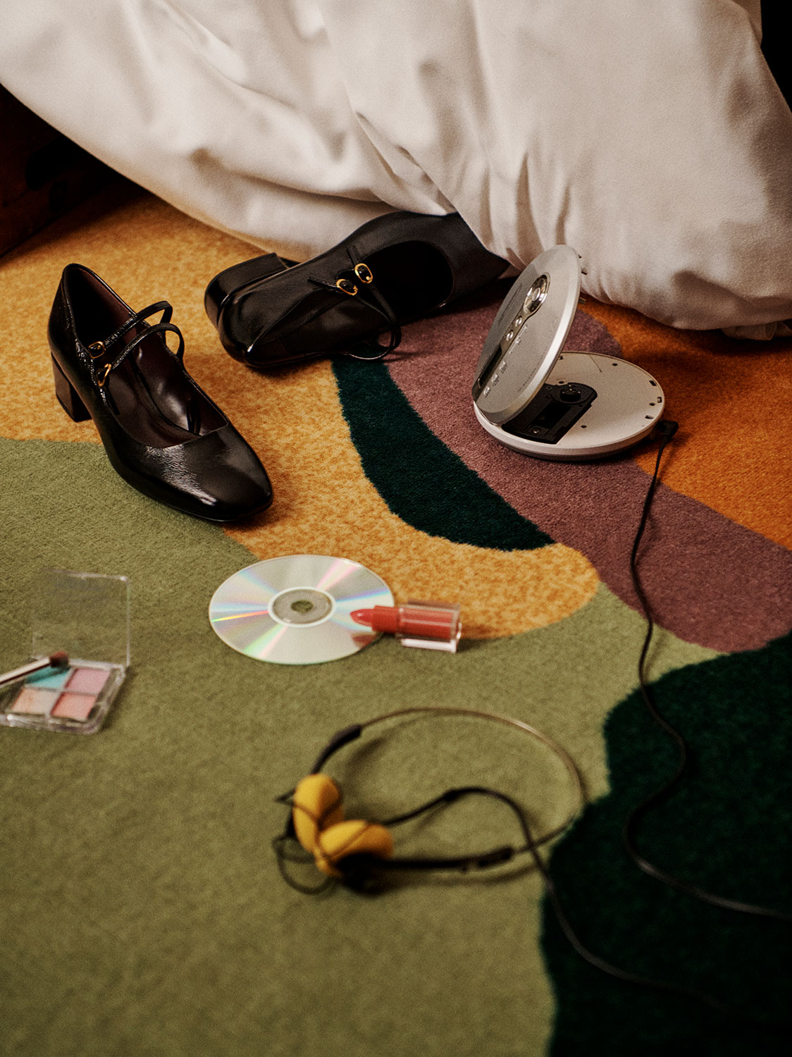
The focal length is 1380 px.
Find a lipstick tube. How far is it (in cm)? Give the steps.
Position in the image: (417, 623)
Edge pixels: (351, 614), (461, 629)
Apparent span = sqrt((461 - 351)^2 + (629 - 614)^2) = 111 px
True span: about 7.1 cm
Distance = focal length * true span / apparent span = 1380 * 7.1 / 111 = 88.3 cm
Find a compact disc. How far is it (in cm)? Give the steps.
Position in the image: (296, 609)
Edge pixels: (209, 617), (391, 598)
Apparent span = sqrt((391 - 209)^2 + (617 - 598)^2) = 183 px
True span: about 12.0 cm
Distance = focal length * true span / apparent span = 1380 * 12.0 / 183 = 90.5 cm
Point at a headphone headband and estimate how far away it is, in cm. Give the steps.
Position in the image: (382, 860)
Edge pixels: (274, 841), (578, 778)
Apparent span = sqrt((578 - 274)^2 + (841 - 778)^2) = 310 px
True span: about 17.1 cm
Distance = focal length * true span / apparent span = 1380 * 17.1 / 310 = 76.1 cm
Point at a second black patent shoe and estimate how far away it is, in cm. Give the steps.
Position in the image: (348, 289)
Edge pixels: (217, 328), (494, 254)
Apparent span = sqrt((494 - 217)^2 + (328 - 254)^2) = 287 px
True span: about 24.3 cm
Distance = focal length * true span / apparent span = 1380 * 24.3 / 287 = 116.8 cm
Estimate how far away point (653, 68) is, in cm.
101.9
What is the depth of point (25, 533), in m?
0.983
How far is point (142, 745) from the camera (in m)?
0.832
